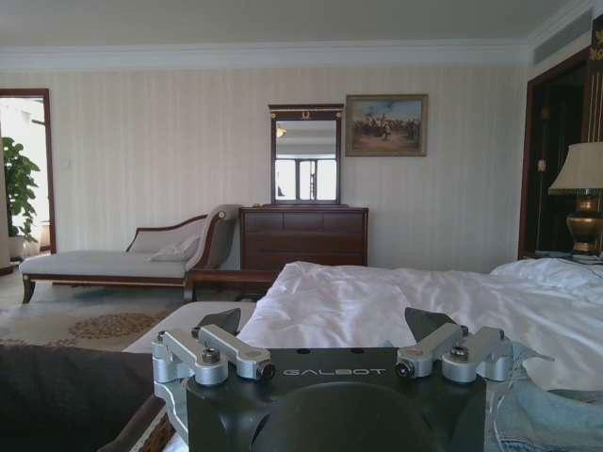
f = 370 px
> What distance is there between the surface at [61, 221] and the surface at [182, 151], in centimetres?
~150.9 centimetres
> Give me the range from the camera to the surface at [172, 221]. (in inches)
~151.3 inches
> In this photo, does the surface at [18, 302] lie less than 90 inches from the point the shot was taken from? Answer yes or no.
no
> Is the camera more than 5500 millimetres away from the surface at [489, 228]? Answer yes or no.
no
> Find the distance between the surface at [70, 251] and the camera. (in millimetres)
~3704 millimetres
